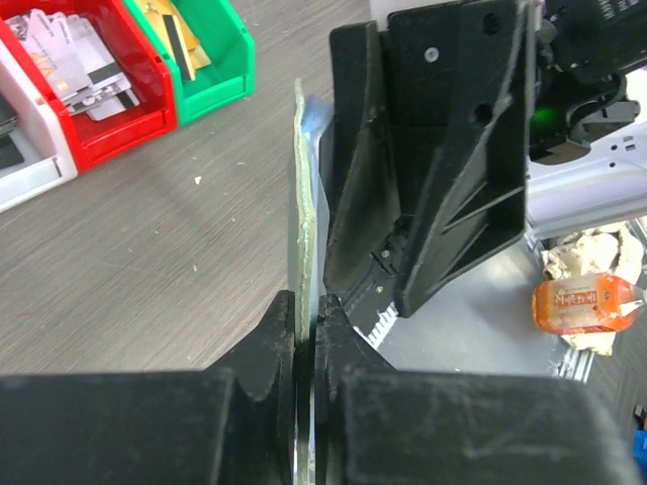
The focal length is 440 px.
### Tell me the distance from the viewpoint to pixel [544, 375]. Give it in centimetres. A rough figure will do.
84

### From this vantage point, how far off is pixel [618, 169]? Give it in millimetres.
479

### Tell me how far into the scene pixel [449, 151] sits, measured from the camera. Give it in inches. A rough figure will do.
7

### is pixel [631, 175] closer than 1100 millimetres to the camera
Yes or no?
Yes.

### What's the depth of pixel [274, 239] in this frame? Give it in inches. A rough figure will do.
22

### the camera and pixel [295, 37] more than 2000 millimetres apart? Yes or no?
No.

